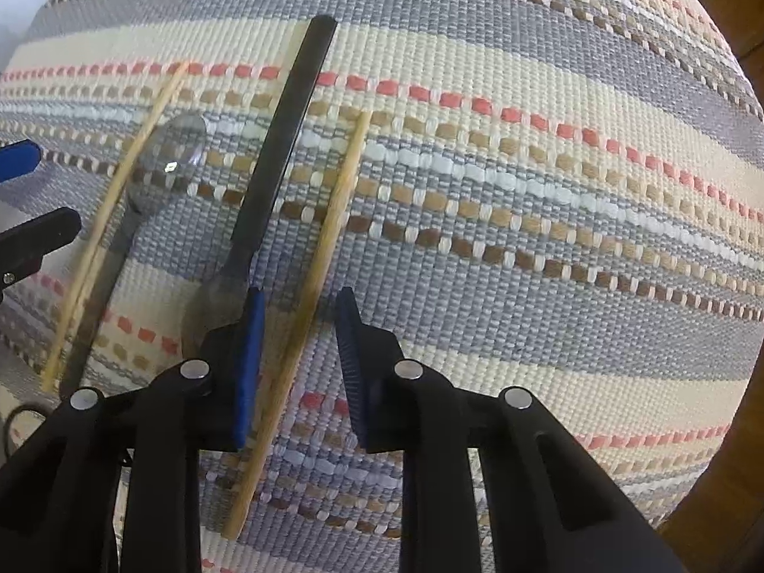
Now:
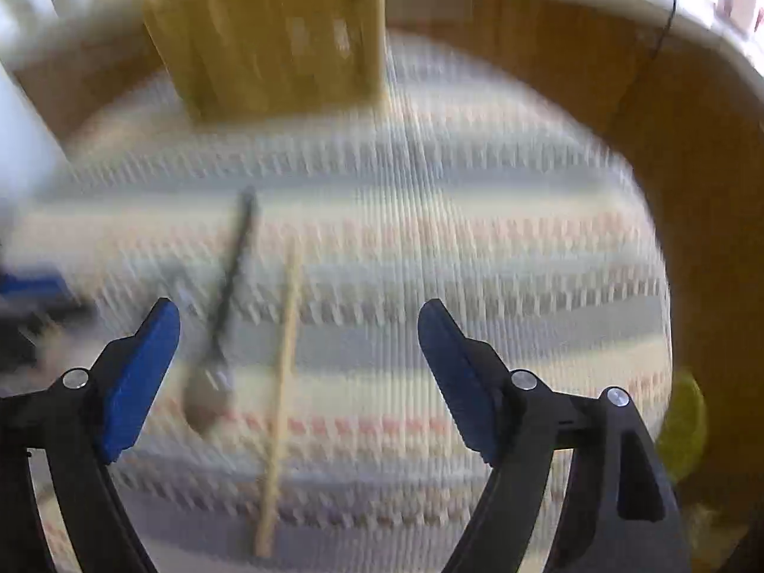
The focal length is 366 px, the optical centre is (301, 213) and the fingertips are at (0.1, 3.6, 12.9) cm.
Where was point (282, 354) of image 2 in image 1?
[312, 276]
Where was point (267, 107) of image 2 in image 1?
out of view
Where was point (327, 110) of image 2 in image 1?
out of view
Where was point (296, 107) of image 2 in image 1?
out of view
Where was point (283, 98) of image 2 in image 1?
out of view
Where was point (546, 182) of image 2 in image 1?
[716, 118]
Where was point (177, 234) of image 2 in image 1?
[200, 71]
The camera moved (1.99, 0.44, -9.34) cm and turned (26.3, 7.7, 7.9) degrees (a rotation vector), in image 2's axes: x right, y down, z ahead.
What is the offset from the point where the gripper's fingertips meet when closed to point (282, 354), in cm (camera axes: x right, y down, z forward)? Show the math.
In image 1: (312, 276)
Lens distortion: small
Without the rotation = (312, 276) rotated by (-26.3, -7.7, -7.9) degrees = (283, 481)
Parallax in y = 481 - 354 = 127 px
Pixels from centre = 481 - 213 = 268 px
Depth = (focal length * move down - pixels from centre * move ahead) / parallax = (366 * 0.44 - 268 * (-9.34)) / 127 = (161.04 - (-2503.12)) / 127 = 2664.16 / 127 = 21.0 cm
Right of the camera: about -1.2 cm
Down from the camera: about 8.5 cm
From the fingertips = (right, down, depth) - fingertips = (-1.2, 8.5, 21.0) - (0.1, 3.6, 12.9) = (-1.3, 4.9, 8.1) cm
If I closed now, would that point be between the fingertips? no
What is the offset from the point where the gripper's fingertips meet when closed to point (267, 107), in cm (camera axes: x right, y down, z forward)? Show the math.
In image 1: out of view, so can't triangulate
Depth: about 30.0 cm
Right of the camera: about -2.9 cm
Down from the camera: about -9.0 cm
From the fingertips = (right, down, depth) - fingertips = (-2.9, -9.0, 30.0) - (0.1, 3.6, 12.9) = (-3.0, -12.6, 17.1) cm
If I closed now, would that point be between the fingertips? no
